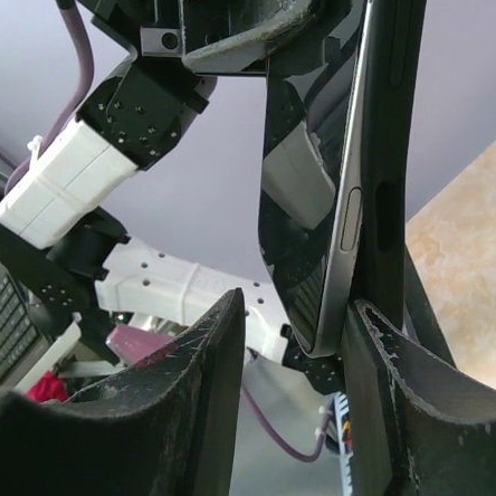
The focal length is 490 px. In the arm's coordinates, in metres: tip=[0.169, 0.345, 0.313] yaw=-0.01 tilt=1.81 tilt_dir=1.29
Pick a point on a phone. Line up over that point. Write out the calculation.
Phone: pixel (341, 76)
Spot straight below the gripper: (294, 297)
Offset right in the image ≈ 0.057 m
Offset up in the image ≈ -0.010 m (measured in the arm's xy plane; from this camera angle, the point appears above the landing spot)
Image right, in the arm's axes = (cos(yaw), sin(yaw)) = (cos(-0.01), sin(-0.01)) = (1.000, -0.010)
Image up, in the arm's axes = (-sin(yaw), cos(yaw)) = (0.010, 1.000)
Move = offset right × image right + offset up × image up = 0.057 × (1.000, -0.010) + (-0.010) × (0.010, 1.000) = (0.057, -0.011) m
New position = tip + move = (0.169, 0.345) + (0.057, -0.011) = (0.226, 0.334) m
Distance to move = √(0.057² + (-0.011)²) = 0.058 m
Lined up already (within 0.02 m)? 0.058 ≥ 0.02, so no
